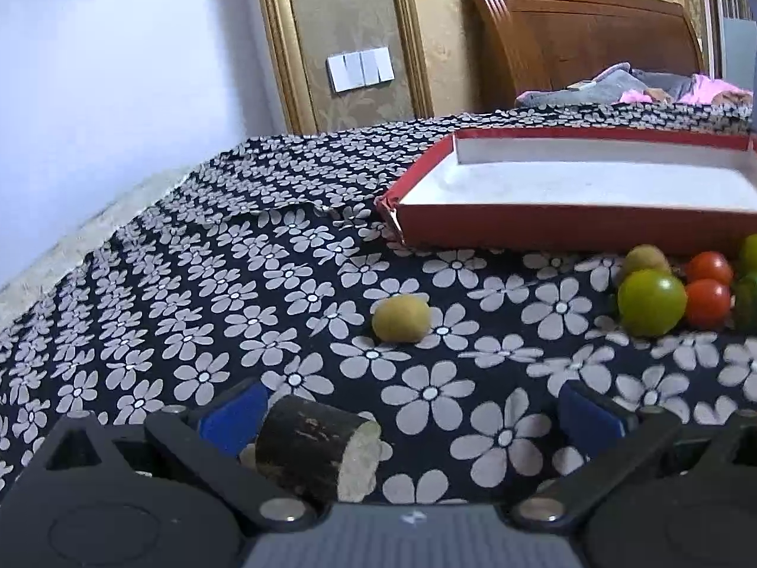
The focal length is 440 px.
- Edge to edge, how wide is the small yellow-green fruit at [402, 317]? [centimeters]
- 3.0 centimeters
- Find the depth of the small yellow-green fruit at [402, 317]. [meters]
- 0.215 meters
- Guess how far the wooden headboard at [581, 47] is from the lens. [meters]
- 1.378 meters
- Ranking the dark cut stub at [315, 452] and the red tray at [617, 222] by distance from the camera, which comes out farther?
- the red tray
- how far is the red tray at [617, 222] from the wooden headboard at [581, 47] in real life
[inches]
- 58.6 inches
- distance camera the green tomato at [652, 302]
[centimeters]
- 18.1 centimeters
